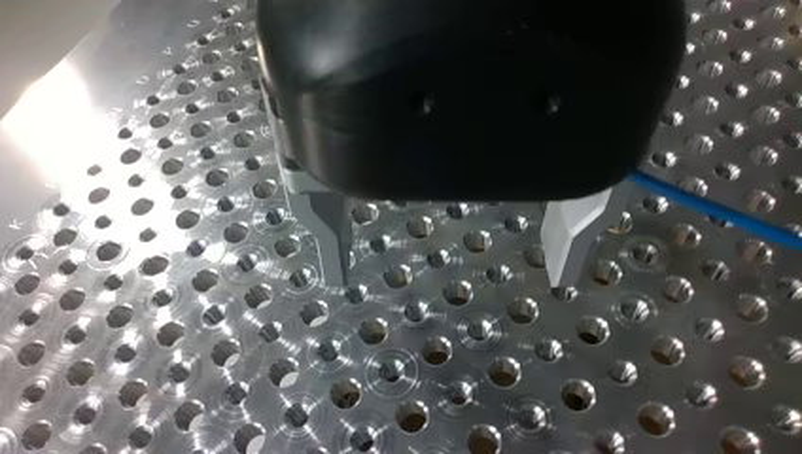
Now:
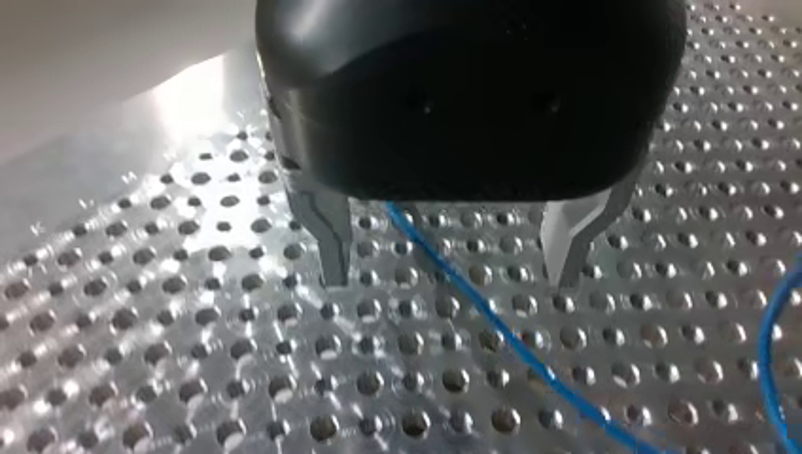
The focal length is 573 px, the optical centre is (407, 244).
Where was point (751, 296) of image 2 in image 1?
[712, 36]
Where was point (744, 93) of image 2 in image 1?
out of view
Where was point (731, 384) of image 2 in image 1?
[727, 110]
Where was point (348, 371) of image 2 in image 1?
[396, 226]
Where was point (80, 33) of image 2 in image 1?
out of view
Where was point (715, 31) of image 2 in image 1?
out of view
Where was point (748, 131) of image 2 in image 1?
out of view
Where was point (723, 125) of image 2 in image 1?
out of view
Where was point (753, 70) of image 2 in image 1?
out of view
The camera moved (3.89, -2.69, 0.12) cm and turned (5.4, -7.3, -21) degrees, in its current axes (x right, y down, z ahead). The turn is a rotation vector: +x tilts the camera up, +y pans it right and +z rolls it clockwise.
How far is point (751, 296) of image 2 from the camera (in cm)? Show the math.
Same point in image 1: (712, 36)
Lens distortion: small
Without the rotation = (712, 36) rotated by (-5.4, 7.3, 21) degrees = (854, 222)
Disparity in x = 854 − 751 = 103 px
Pixels from centre = 854 − 407 = 447 px
Depth = (focal length × move right − pixels from centre × move ahead) ÷ disparity = (573 × 3.89 − 447 × 0.12) ÷ 103 = (2228.97 − 53.64) ÷ 103 = 2175.33 ÷ 103 = 21.1 cm
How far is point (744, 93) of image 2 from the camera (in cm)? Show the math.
Same point in image 1: out of view, so can't triangulate
Depth ≈ 29.4 cm
